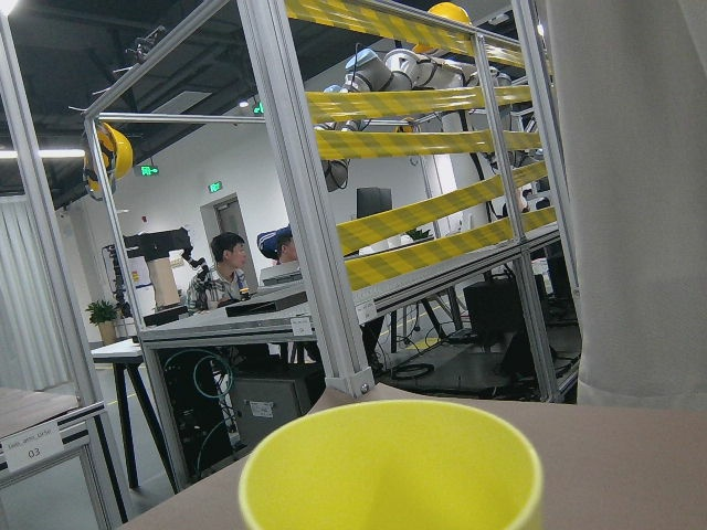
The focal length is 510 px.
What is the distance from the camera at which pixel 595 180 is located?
0.850 metres

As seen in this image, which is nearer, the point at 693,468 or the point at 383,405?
the point at 383,405

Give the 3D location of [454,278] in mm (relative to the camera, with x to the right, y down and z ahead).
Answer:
(350, 41, 1780)

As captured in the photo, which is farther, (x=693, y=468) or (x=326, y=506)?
(x=693, y=468)

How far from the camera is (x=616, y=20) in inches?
32.19

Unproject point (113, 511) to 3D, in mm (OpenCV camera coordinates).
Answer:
(-406, 413, 863)

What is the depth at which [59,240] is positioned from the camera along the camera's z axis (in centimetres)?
86.8

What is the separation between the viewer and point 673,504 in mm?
231

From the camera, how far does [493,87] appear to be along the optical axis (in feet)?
7.037

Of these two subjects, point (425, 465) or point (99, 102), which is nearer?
point (425, 465)

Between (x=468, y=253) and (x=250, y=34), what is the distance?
1.635 meters

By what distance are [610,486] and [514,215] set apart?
200.2cm

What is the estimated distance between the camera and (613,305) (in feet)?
2.819

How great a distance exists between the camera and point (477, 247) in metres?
1.989

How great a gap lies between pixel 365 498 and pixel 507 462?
4.9 cm

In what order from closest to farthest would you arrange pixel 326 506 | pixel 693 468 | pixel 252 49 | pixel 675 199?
pixel 326 506, pixel 693 468, pixel 252 49, pixel 675 199

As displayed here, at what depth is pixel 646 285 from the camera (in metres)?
0.838

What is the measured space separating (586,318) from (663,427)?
63.1cm

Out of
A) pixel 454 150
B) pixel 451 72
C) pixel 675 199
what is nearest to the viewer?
pixel 675 199

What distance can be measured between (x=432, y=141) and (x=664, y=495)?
1714 mm

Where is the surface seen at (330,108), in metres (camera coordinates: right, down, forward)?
(-0.066, -0.457, 1.479)

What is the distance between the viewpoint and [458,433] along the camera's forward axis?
0.506ft

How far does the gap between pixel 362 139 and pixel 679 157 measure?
929mm
